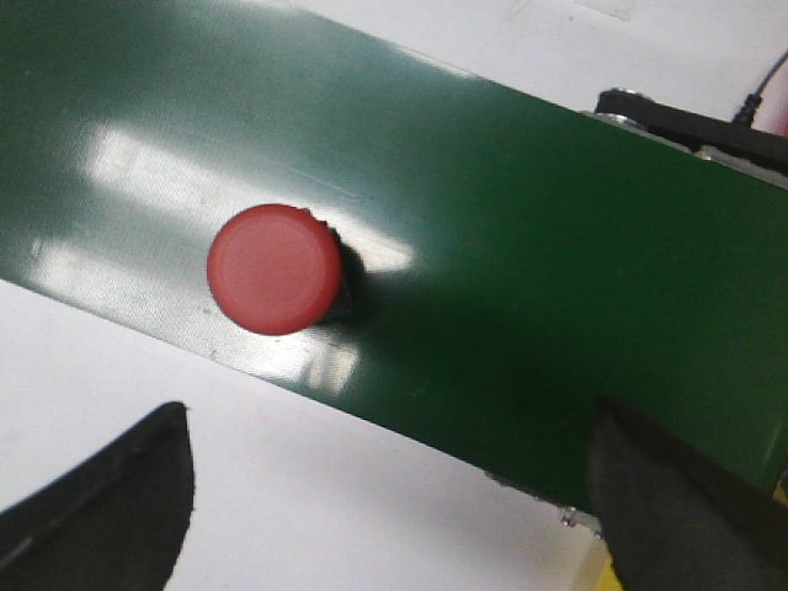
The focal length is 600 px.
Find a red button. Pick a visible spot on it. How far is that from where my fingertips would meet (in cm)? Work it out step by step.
Where the fingertips would meet: at (405, 447), depth ≈ 11.7 cm
Red button: at (275, 267), depth ≈ 14.0 cm
Ahead = object depth − fingertip depth = 14.0 − 11.7 = 2.3 cm
Right of the fingertips ≈ -3.0 cm
Down from the fingertips ≈ -3.5 cm
Straight-line distance = √(ahead² + right² + down²) = √(2.3² + (-3.0)² + (-3.5)²) = 5.2 cm
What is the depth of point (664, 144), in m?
0.24
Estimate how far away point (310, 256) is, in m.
0.14
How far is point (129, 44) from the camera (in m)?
0.25
